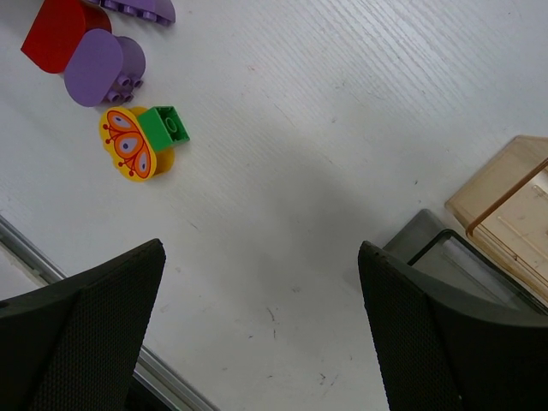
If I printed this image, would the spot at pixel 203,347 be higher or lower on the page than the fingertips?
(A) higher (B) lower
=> (B)
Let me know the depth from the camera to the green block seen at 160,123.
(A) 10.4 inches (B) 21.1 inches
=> (A)
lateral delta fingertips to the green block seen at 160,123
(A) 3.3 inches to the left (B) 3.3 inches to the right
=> (A)
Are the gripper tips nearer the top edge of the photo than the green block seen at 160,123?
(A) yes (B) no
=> (B)
